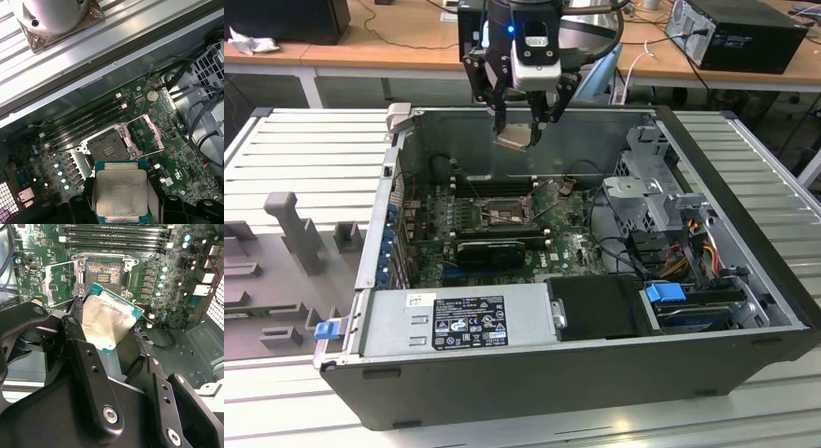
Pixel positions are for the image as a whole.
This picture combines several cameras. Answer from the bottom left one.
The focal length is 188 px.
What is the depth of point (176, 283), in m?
0.298
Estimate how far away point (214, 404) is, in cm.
24.5
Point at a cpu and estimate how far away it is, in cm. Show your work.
Pixel: (106, 322)
Edges: (82, 306), (127, 333)
Size in pixels = √((127 - 82)² + (333 - 306)²) = 52 px
Actual size ≈ 4.1 cm
Distance = focal length × actual size / size in pixels = 188 × 4.1 / 52 = 14.8 cm
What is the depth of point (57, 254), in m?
0.282
